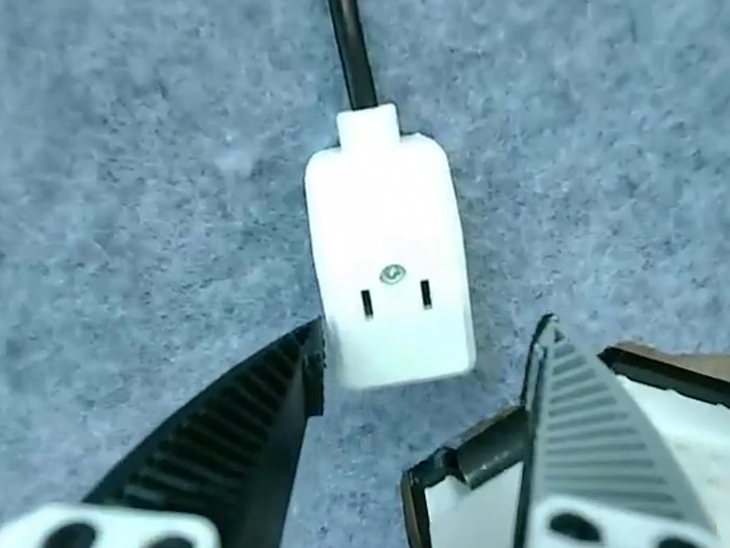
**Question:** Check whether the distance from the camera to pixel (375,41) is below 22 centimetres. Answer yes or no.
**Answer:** Yes.

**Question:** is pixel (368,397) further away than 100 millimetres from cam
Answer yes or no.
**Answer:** Yes.

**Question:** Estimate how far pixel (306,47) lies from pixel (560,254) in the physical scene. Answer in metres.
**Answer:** About 0.074 metres apart.

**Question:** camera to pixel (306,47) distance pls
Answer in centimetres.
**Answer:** It's roughly 11.6 centimetres from the lens.

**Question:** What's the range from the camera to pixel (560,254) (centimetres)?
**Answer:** Pixel (560,254) sits about 14.1 centimetres away.

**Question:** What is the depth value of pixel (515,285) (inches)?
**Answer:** About 5.7 inches from the camera.

